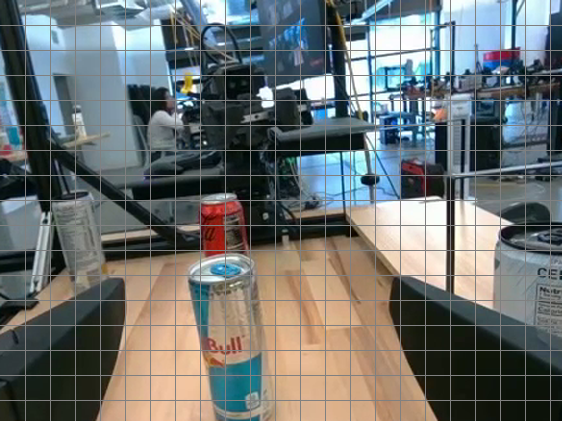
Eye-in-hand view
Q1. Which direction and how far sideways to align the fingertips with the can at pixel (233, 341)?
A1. left: 0.005 metres

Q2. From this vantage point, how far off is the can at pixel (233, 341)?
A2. 0.317 metres

